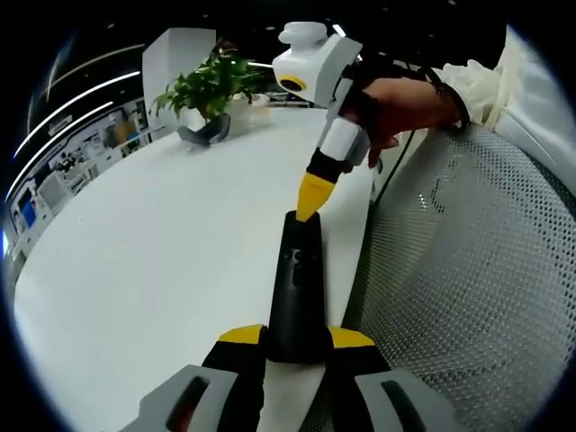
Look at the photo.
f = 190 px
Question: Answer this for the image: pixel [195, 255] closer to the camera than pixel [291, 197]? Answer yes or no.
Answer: Yes

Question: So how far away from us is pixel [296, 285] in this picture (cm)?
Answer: About 12 centimetres

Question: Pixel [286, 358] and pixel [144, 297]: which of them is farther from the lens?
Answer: Pixel [144, 297]

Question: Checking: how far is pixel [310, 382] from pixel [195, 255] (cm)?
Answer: About 16 centimetres

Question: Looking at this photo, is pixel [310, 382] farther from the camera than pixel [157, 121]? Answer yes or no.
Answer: No

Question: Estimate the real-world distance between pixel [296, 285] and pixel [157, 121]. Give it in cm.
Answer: About 331 centimetres

